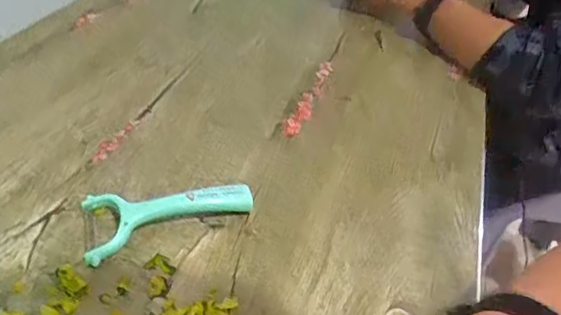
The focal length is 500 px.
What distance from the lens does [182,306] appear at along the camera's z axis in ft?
1.175

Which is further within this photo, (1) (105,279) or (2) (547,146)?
(2) (547,146)

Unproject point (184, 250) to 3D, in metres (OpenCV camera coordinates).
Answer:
(-0.077, 0.075, 0.400)

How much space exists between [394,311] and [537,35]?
404 millimetres

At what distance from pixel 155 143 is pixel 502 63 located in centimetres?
43.8

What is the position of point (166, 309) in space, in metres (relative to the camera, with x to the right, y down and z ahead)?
(-0.081, 0.108, 0.355)

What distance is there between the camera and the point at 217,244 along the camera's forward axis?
40.8 cm

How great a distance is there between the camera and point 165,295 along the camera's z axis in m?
0.367

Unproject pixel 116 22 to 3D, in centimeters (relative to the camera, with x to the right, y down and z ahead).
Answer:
(-23.4, -19.4, 71.8)

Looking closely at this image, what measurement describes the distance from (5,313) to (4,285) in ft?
0.080

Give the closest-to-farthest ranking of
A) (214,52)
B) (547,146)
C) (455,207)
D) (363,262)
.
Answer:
(363,262)
(455,207)
(214,52)
(547,146)

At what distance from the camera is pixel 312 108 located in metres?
0.573

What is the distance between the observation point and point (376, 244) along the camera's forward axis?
0.433 meters

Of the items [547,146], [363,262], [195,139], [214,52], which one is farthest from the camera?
[547,146]

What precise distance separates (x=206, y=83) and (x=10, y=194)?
242mm

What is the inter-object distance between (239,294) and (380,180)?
0.197 m

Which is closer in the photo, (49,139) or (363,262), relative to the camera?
(363,262)

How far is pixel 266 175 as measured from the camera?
481mm

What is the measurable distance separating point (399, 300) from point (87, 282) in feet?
0.767

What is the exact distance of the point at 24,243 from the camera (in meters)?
0.391

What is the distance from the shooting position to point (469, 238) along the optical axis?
0.436 metres

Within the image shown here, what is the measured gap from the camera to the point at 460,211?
0.458 metres

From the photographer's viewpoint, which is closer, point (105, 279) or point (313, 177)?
point (105, 279)
